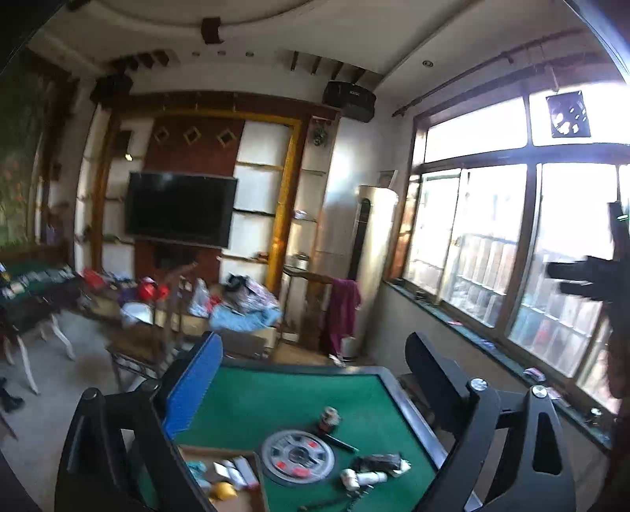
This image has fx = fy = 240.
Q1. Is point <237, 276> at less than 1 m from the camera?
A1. no

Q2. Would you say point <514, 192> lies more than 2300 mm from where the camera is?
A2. no

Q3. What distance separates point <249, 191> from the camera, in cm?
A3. 229

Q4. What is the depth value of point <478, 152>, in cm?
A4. 135

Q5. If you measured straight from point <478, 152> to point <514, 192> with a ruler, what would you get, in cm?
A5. 45

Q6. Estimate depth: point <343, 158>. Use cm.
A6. 233

